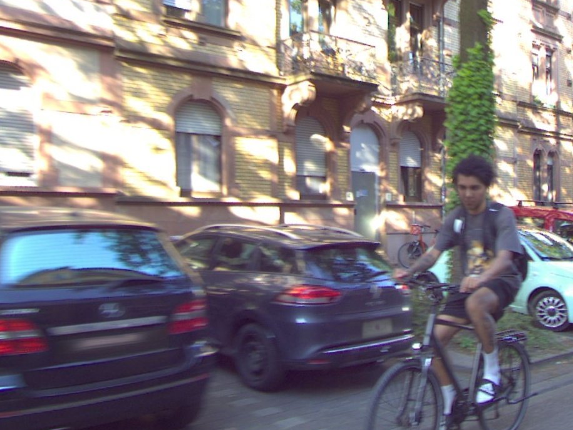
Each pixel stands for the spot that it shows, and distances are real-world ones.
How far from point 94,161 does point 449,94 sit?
22.8ft

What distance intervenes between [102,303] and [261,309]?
2.06m

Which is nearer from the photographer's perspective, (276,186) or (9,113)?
(9,113)

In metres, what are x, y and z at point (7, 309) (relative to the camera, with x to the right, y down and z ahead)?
(-1.56, 0.51, 3.51)

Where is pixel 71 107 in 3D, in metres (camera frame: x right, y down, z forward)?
(-3.92, -1.88, 11.48)

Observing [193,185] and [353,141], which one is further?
[353,141]

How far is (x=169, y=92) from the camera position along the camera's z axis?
12.7m

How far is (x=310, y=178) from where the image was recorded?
15582 mm

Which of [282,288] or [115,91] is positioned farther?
[115,91]

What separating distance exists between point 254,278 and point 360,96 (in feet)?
33.7

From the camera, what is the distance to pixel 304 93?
14.1 meters

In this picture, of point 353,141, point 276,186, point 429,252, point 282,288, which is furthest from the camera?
point 353,141

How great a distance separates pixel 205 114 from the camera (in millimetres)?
13510

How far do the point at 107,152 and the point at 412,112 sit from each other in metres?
8.36

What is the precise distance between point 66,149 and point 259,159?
14.3 feet

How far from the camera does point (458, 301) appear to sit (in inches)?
175

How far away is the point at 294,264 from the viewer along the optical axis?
563 centimetres

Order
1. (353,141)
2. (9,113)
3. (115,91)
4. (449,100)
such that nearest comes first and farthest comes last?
(449,100), (9,113), (115,91), (353,141)

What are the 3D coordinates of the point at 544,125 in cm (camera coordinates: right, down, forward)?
(910, -306, 2176)

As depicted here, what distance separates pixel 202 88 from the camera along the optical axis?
43.4ft

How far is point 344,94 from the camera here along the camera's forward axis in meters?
15.8

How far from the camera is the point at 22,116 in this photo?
36.6 ft

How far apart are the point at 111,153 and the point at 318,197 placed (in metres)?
5.37
